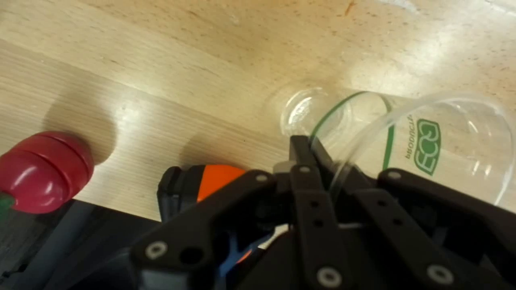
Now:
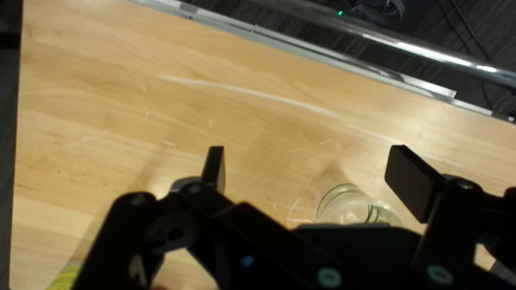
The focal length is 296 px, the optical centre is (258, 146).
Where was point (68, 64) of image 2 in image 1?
out of view
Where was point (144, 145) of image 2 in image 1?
out of view
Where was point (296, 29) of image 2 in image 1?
out of view
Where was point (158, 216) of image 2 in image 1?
on the gripper
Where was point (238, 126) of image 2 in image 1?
out of view
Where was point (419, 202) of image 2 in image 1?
on the gripper
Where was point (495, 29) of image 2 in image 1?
out of view
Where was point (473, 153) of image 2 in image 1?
out of view
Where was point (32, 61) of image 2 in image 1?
out of view
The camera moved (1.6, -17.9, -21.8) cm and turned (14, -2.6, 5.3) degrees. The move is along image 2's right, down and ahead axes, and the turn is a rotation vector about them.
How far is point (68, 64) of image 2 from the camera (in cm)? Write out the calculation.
Match in image 1: out of view, so can't triangulate
Estimated depth ≈ 37.9 cm
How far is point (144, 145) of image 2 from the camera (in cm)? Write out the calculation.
Match in image 1: out of view, so can't triangulate
Estimated depth ≈ 39.7 cm
